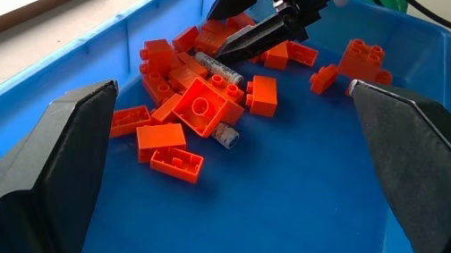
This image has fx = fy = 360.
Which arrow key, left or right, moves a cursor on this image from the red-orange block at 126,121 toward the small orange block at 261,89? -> right
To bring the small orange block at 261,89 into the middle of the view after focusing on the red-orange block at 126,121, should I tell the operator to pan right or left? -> right
